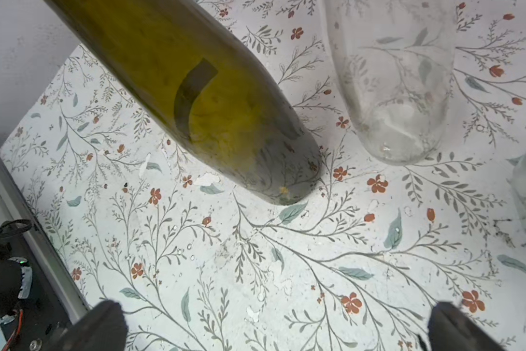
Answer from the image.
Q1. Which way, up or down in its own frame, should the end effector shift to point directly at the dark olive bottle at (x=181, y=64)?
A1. up

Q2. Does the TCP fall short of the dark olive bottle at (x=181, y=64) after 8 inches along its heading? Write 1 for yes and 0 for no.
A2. 0

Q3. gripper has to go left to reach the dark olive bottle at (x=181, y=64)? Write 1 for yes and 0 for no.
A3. 1

